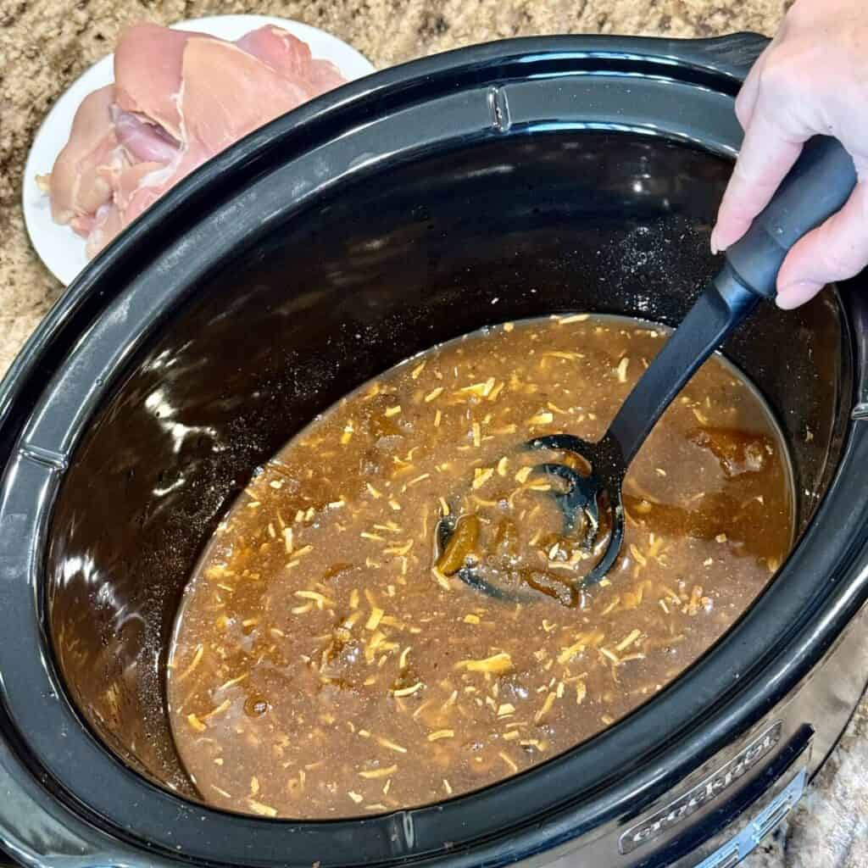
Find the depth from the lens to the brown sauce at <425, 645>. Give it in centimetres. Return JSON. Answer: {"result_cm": 72.3}
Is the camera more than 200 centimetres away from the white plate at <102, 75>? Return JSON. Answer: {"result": false}
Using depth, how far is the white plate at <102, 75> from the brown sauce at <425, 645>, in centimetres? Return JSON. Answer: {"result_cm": 41.0}
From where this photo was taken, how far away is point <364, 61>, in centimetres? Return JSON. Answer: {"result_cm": 93.9}
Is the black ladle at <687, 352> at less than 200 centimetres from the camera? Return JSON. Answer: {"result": true}
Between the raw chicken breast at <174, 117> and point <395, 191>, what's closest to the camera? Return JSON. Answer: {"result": "point <395, 191>"}
